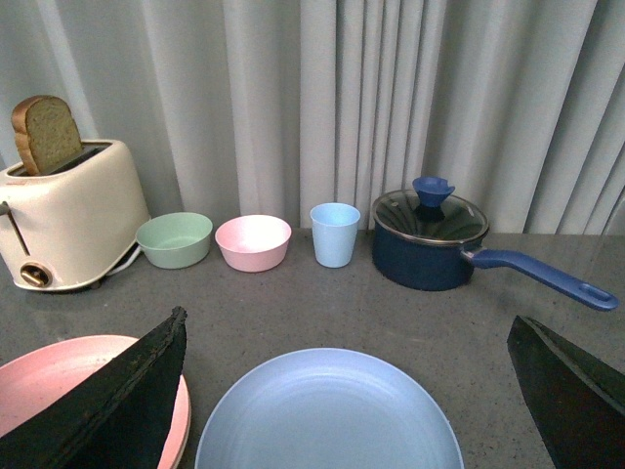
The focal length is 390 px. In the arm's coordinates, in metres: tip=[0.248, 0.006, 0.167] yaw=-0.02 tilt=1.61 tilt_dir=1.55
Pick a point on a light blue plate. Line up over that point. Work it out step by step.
Light blue plate: pixel (328, 416)
Spot straight below the gripper: below the image
Error right in the image ≈ 0.000 m
Error up in the image ≈ 0.176 m
Image right, in the arm's axes = (cos(yaw), sin(yaw)) = (cos(-0.02), sin(-0.02)) = (1.000, -0.020)
Image up, in the arm's axes = (-sin(yaw), cos(yaw)) = (0.020, 1.000)
Move = error right × image right + error up × image up = 0.000 × (1.000, -0.020) + 0.176 × (0.020, 1.000) = (0.004, 0.176) m
Goal = tip + move = (0.248, 0.006) + (0.004, 0.176) = (0.252, 0.182) m
Length of the move = √(0.004² + 0.176²) = 0.176 m
Lined up already (within 0.02 m)? 0.176 ≥ 0.02, so no
